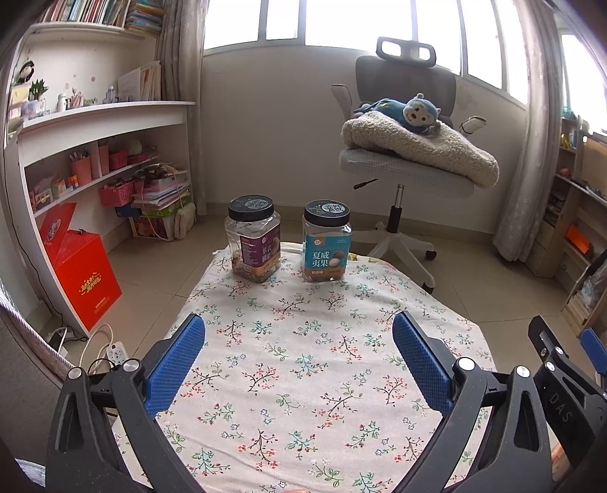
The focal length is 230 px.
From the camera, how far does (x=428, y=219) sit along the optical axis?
1.32m

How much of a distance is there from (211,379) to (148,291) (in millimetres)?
718

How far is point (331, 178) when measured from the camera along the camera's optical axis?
128.4 centimetres

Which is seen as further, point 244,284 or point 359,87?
point 359,87

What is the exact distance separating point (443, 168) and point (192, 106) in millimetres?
1239

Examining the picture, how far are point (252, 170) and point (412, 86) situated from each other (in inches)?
39.26

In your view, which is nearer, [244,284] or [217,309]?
[217,309]

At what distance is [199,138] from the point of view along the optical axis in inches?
43.90

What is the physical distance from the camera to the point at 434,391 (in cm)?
6.4

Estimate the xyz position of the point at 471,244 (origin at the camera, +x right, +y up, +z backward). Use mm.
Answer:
(1178, 44, -1277)

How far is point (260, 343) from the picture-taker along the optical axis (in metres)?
0.37

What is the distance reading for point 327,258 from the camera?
0.48m

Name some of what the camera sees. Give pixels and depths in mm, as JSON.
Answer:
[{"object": "cloth", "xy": [303, 360], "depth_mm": 343}]

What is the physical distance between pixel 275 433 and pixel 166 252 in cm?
108.9

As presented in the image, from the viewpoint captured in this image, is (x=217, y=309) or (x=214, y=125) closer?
(x=217, y=309)

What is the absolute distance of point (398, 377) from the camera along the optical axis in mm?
310

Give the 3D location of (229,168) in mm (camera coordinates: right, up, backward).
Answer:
(-411, 492, -1292)

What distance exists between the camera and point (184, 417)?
23.6cm
